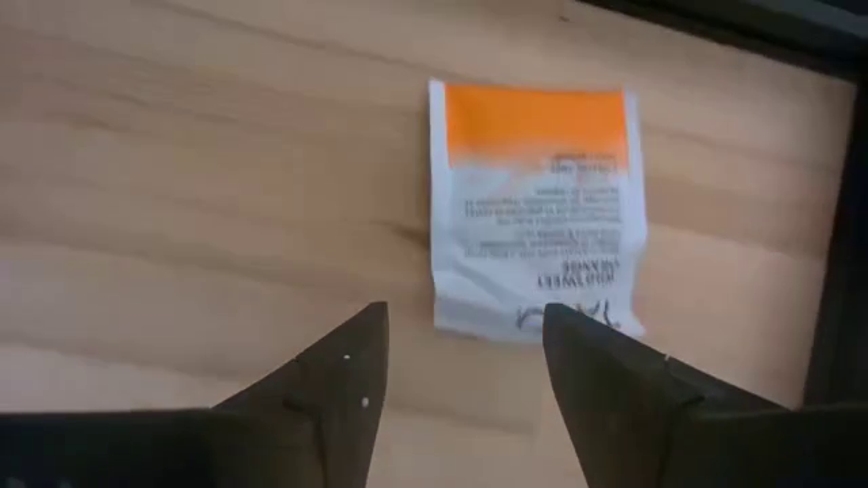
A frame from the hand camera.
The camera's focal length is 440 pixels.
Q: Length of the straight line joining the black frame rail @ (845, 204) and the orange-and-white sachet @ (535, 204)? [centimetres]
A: The distance is about 11.0 cm.
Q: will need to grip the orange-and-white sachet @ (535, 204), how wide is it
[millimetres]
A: 68 mm or so.
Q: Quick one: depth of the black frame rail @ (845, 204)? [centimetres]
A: The black frame rail @ (845, 204) sits about 14.8 cm away.
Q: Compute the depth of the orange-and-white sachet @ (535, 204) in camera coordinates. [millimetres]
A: Roughly 134 mm from the viewpoint.
